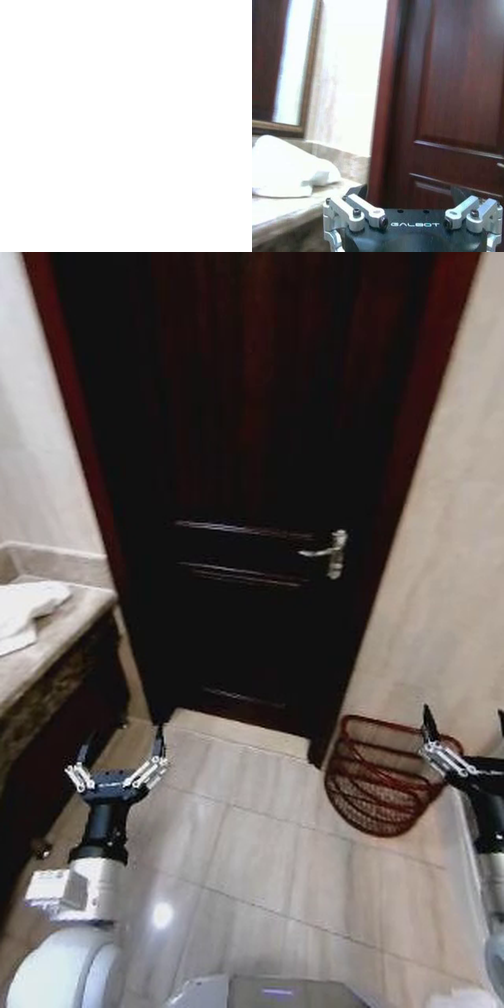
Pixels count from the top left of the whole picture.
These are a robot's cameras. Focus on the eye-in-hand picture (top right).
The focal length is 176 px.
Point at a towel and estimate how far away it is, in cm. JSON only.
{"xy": [282, 172], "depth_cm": 62.2}
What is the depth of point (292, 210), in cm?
53.5
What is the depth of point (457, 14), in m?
0.94
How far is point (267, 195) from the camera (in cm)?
58.0
